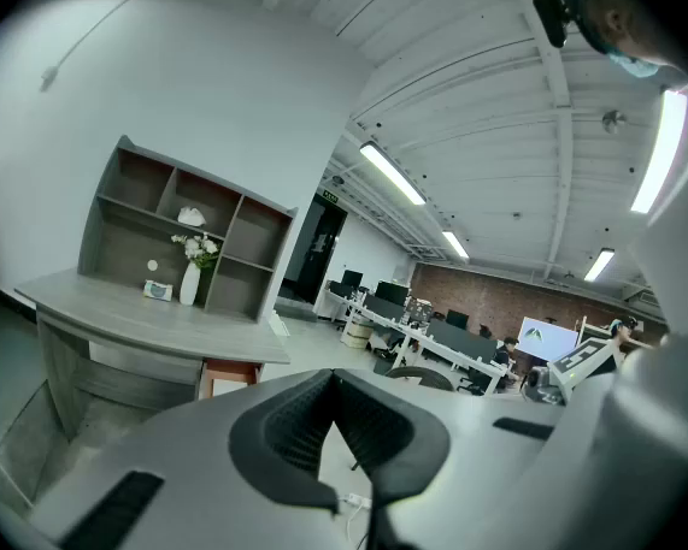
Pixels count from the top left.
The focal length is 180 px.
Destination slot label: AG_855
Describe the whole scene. A wide, fisheye view shows a bright office with white walls, a white ceiling with strip lights, and a brick wall at the far end. On the left is a grey wooden desk with built-in shelves, holding a white vase of flowers and a few small items. Further back are rows of workstations with monitors and some people, and dark gripper jaws stick up at the bottom of the view.
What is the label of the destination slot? AG_855
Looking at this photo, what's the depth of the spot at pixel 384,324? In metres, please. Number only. 2.52
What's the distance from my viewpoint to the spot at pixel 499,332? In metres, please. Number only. 3.51
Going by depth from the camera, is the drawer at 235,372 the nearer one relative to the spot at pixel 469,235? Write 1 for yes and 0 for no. 1
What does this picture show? It shows an office seen past a gripper's dark jaws, with a grey shelved desk on the left and computer workstations in the background.
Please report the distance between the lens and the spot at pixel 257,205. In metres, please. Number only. 0.77
